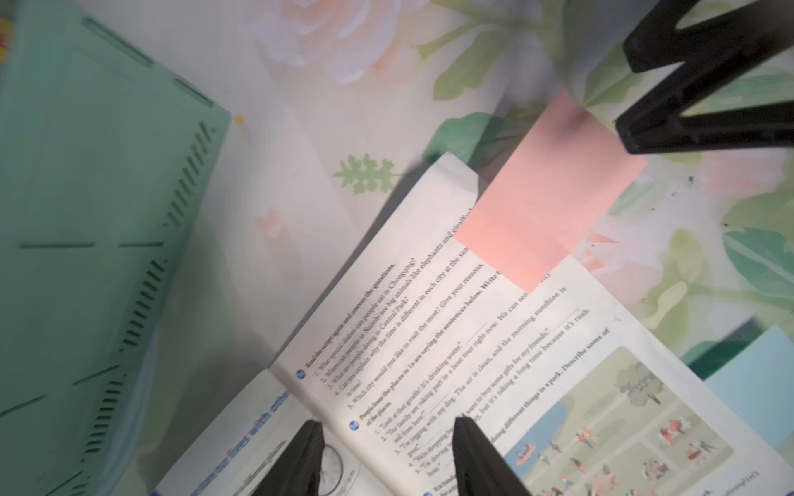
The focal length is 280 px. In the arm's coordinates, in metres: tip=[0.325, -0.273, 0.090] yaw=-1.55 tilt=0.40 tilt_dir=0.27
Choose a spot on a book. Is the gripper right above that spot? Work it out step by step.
Book: pixel (426, 343)
Going straight down, the gripper lands at: (404, 334)
Gap right in the picture ≈ 0.013 m
Gap up in the picture ≈ -0.004 m
Picture right, in the arm's axes = (cos(yaw), sin(yaw)) = (cos(-1.55), sin(-1.55)) = (0.021, -1.000)
Picture up, in the arm's axes = (-sin(yaw), cos(yaw)) = (1.000, 0.021)
Move = gap right · picture right + gap up · picture up = 0.013 · (0.021, -1.000) + (-0.004) · (1.000, 0.021) = (-0.004, -0.013) m
Target = tip + move = (0.325, -0.273) + (-0.004, -0.013) = (0.321, -0.286) m
Length of the move = √((-0.004)² + (-0.013)²) = 0.014 m
Lined up (within 0.02 m)? 0.014 < 0.02, so yes
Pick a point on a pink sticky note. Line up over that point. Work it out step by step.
Pink sticky note: pixel (558, 215)
Going straight down, the gripper lands at: (404, 334)
Gap right in the picture ≈ 0.082 m
Gap up in the picture ≈ 0.064 m
Picture right, in the arm's axes = (cos(yaw), sin(yaw)) = (cos(-1.55), sin(-1.55)) = (0.021, -1.000)
Picture up, in the arm's axes = (-sin(yaw), cos(yaw)) = (1.000, 0.021)
Move = gap right · picture right + gap up · picture up = 0.082 · (0.021, -1.000) + 0.064 · (1.000, 0.021) = (0.066, -0.081) m
Target = tip + move = (0.325, -0.273) + (0.066, -0.081) = (0.391, -0.354) m
Length of the move = √(0.066² + (-0.081)²) = 0.104 m
Already lined up (within 0.02 m)? 0.104 ≥ 0.02, so no
